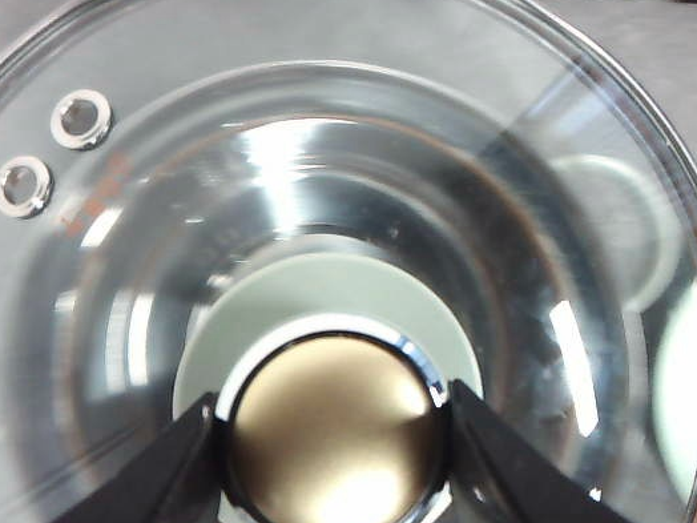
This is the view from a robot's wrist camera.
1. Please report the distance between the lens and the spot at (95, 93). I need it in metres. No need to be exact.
about 0.17 m
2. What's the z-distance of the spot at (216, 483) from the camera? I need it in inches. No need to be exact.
about 4 in
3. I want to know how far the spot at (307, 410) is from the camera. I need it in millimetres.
about 113 mm
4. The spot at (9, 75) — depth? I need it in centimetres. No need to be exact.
about 16 cm
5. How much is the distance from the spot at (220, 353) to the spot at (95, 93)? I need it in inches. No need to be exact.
about 3 in
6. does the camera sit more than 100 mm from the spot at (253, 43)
yes
